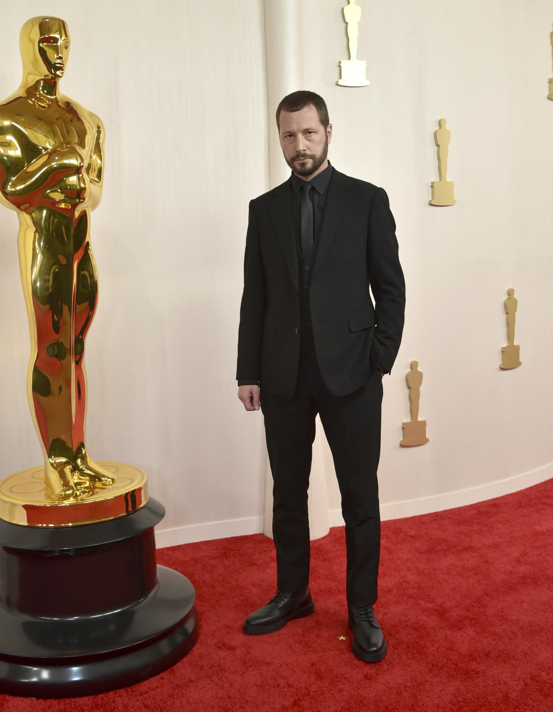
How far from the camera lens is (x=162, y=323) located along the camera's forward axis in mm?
2797

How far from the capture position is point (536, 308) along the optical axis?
358cm

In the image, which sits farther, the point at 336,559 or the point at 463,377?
the point at 463,377

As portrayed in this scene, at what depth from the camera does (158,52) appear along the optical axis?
8.85ft

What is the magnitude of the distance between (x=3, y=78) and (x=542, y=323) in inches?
108

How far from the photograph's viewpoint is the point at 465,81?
3199mm

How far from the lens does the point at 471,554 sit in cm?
271

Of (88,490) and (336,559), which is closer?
(88,490)

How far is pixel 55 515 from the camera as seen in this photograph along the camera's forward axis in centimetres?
191

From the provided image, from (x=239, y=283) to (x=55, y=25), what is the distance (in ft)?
4.02

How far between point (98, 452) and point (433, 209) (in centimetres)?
182

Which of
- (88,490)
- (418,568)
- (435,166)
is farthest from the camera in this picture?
(435,166)

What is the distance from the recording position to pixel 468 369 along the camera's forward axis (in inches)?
132

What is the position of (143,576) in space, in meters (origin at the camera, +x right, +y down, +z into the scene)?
(-0.39, 0.65, 2.06)

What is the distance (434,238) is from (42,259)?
1.86 metres

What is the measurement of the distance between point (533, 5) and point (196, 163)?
1932 mm

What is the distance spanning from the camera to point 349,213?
1966 millimetres

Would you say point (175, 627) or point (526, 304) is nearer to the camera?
point (175, 627)

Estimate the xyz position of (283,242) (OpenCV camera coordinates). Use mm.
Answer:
(21, -326, 1998)

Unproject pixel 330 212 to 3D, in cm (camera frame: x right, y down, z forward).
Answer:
(15, -41, 196)

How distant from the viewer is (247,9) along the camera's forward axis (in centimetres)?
281

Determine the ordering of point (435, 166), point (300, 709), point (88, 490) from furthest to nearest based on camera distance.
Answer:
point (435, 166) > point (88, 490) > point (300, 709)

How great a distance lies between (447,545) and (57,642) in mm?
1595
